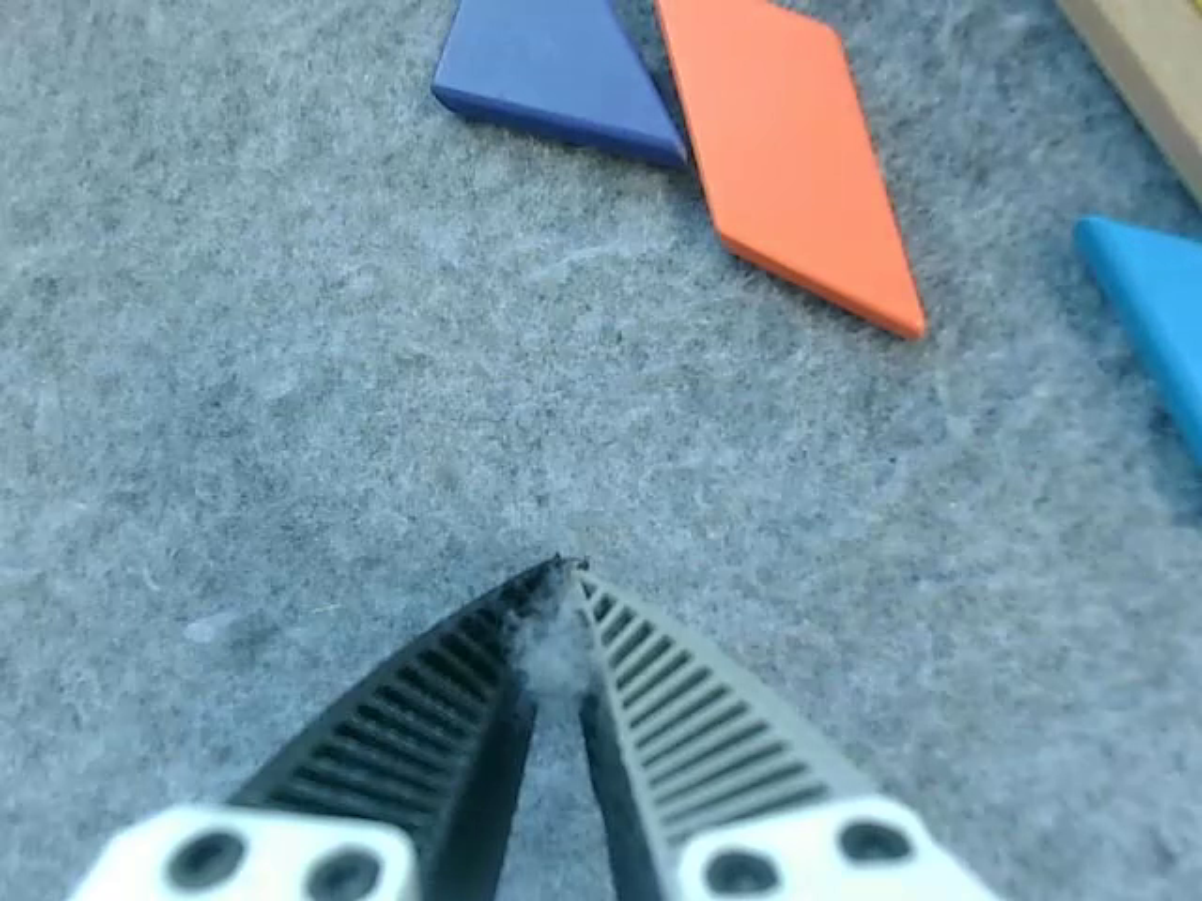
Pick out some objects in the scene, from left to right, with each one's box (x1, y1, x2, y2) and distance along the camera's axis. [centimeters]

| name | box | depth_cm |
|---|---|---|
| dark blue block | [432, 0, 687, 167] | 13.8 |
| orange parallelogram block | [655, 0, 926, 338] | 12.7 |
| dark blue block | [1076, 216, 1202, 464] | 11.3 |

